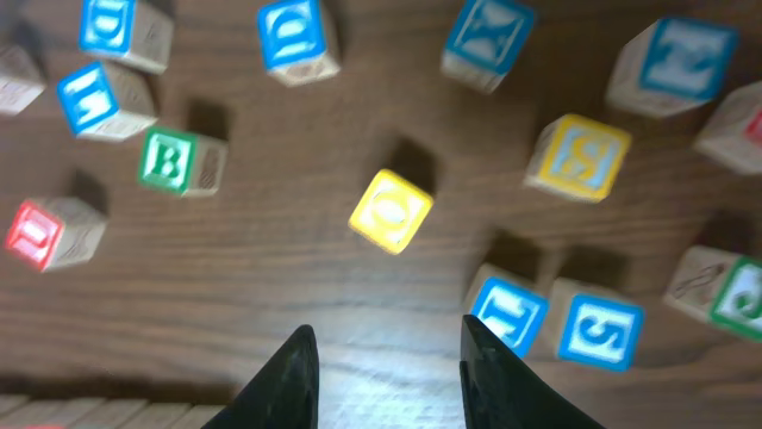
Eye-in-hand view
the yellow-faced cube at pixel (393, 209) from gripper fingertips (cm):
9.4
TCP correction for the pale wooden cube at pixel (22, 84) (cm):
left 21.4 and up 4.6
tool tip to the pale wooden cube at pixel (22, 84) along axis (cm):
16.8
